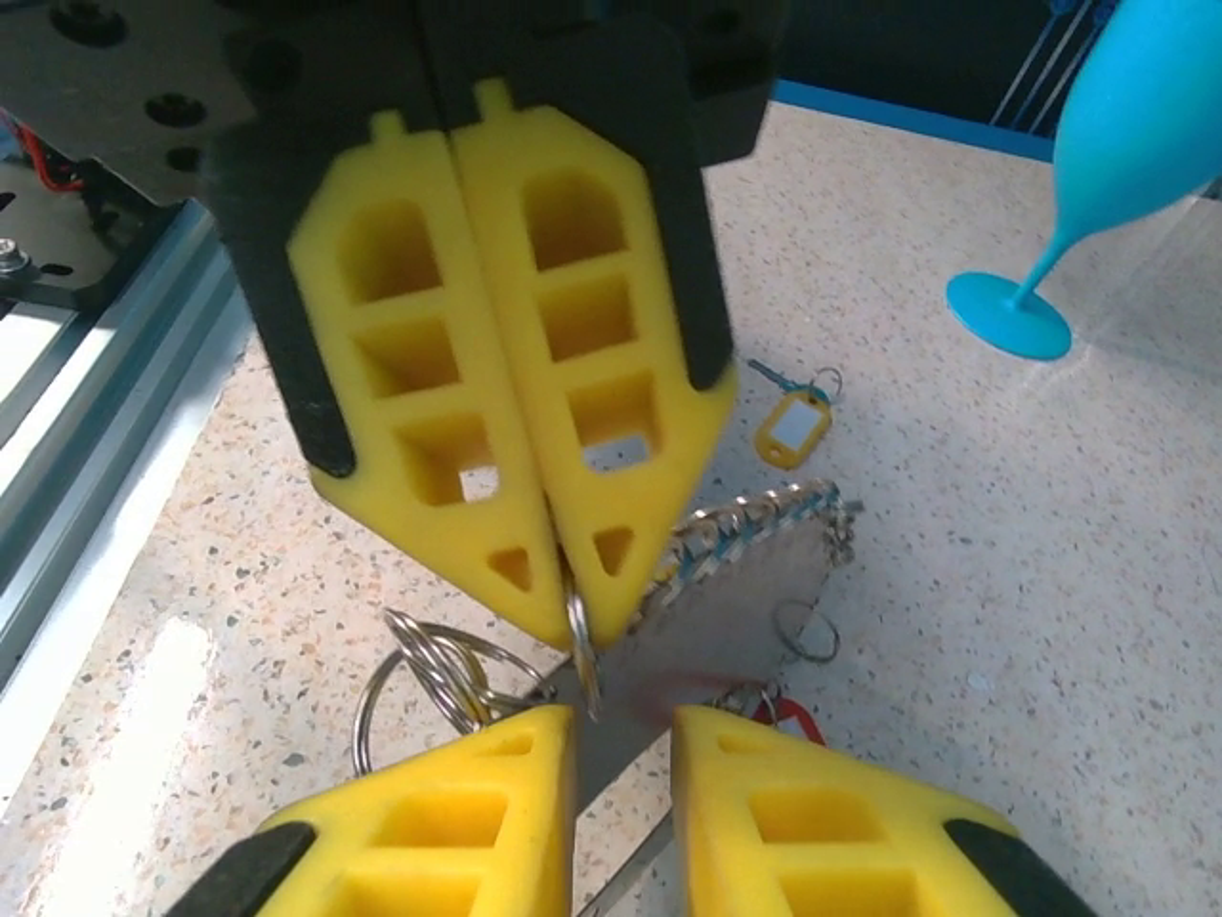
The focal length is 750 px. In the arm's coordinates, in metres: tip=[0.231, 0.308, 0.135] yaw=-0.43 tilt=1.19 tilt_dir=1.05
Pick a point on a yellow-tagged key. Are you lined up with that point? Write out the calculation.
Yellow-tagged key: pixel (789, 425)
Where the gripper would land if lowered vertically: below the image
Gap right in the image: about 0.103 m
Gap up in the image: about 0.191 m
Image right, in the arm's axes = (cos(yaw), sin(yaw)) = (cos(-0.43), sin(-0.43)) = (0.909, -0.417)
Image up, in the arm's axes = (-sin(yaw), cos(yaw)) = (0.417, 0.909)
Move = gap right * image right + gap up * image up = 0.103 * (0.909, -0.417) + 0.191 * (0.417, 0.909) = (0.173, 0.131) m
New position = tip + move = (0.231, 0.308) + (0.173, 0.131) = (0.404, 0.439) m
Distance to move = sqrt(0.173^2 + 0.131^2) = 0.217 m
Lined up (within 0.02 m)? 0.217 >= 0.02, so no
